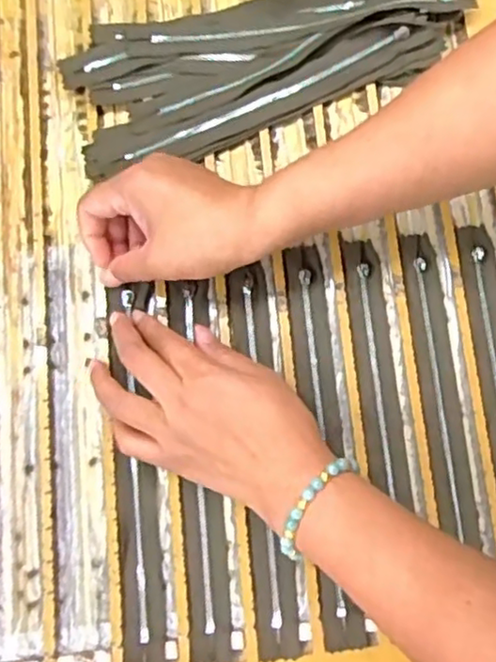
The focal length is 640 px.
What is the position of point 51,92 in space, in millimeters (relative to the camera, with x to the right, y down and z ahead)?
(-142, -178, 493)

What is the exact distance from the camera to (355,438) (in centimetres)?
42.6

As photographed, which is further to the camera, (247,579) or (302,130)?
(302,130)

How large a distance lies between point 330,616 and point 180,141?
335 millimetres

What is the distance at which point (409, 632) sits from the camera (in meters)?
0.305

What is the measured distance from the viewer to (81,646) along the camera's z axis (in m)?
0.429

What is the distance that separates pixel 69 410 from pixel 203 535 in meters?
0.122

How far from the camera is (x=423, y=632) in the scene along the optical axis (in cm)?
30.0

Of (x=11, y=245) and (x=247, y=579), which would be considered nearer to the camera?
(x=247, y=579)

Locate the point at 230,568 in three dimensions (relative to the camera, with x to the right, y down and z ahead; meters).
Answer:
(-0.008, 0.151, 0.426)

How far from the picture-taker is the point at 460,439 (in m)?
0.418

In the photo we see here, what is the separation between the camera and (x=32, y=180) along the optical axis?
0.485 metres

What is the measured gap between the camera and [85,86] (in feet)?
1.596

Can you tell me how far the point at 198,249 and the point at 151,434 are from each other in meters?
0.118

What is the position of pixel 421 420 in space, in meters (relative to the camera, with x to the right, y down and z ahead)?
(0.118, 0.060, 0.424)

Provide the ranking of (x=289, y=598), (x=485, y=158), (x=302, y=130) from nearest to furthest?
(x=485, y=158), (x=289, y=598), (x=302, y=130)

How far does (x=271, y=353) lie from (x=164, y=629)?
18.5 centimetres

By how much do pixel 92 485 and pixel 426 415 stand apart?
0.743 ft

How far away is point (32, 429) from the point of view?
18.00 inches

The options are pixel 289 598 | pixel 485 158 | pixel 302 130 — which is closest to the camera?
pixel 485 158

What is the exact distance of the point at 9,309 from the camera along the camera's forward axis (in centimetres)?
47.4

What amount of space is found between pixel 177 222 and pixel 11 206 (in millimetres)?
153

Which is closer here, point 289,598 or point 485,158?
point 485,158
